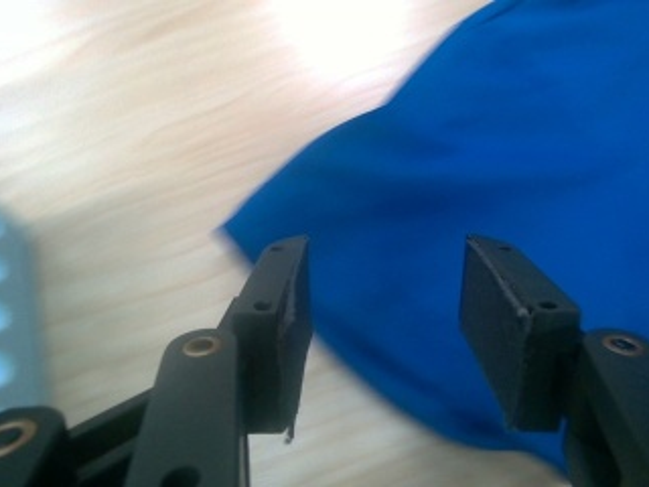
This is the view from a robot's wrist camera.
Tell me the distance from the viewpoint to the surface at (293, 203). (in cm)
14.4 cm
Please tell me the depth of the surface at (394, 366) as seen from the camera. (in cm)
12.7 cm
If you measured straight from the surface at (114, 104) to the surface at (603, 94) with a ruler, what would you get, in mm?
191 mm
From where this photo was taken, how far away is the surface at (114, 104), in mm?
182 mm
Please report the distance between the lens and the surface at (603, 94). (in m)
0.159 m
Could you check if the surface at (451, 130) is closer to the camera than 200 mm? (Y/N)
Y
